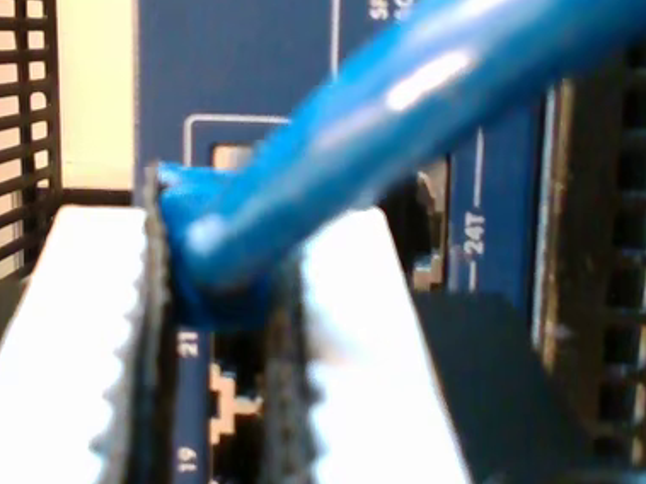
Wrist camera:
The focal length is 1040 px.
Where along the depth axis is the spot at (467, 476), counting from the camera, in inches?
In this image, the depth of the spot at (467, 476) is roughly 2.7 inches.

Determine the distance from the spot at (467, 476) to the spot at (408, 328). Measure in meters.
Taking depth into account, the spot at (467, 476) and the spot at (408, 328) are 0.020 meters apart.

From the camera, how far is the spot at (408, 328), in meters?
The spot at (408, 328) is at a depth of 0.087 meters.

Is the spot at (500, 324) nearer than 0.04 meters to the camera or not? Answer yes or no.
no

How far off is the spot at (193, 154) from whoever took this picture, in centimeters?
The z-distance from the camera to the spot at (193, 154) is 11.6 centimeters.

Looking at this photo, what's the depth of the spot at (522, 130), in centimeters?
Relative to the camera, the spot at (522, 130) sits at a depth of 11.2 centimeters.

